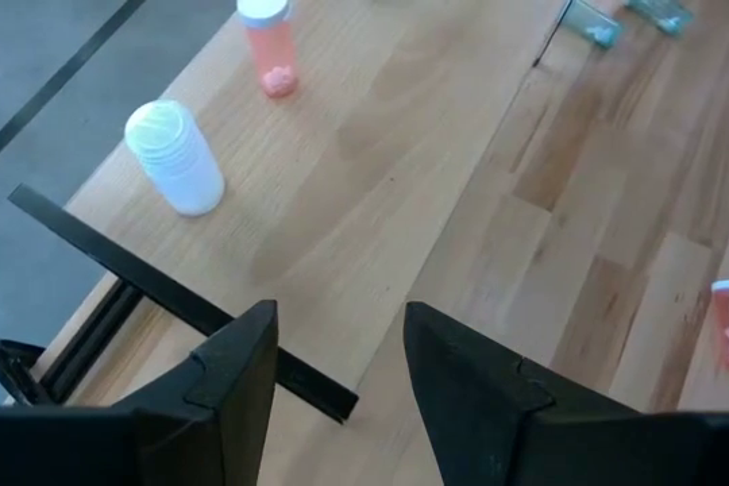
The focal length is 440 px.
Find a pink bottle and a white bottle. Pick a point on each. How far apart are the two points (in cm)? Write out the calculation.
Pink bottle: at (277, 61), depth ≈ 25.2 cm
White bottle: at (164, 137), depth ≈ 19.8 cm
Difference in the image plane ≈ 7.4 cm
Depth difference = 25.2 − 19.8 = 5.4 cm
Distance = √(difference in the image plane² + depth difference²) = √(7.4² + 5.4²) = 9.2 cm
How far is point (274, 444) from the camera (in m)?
0.330
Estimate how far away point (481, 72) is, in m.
0.264
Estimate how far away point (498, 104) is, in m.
0.253
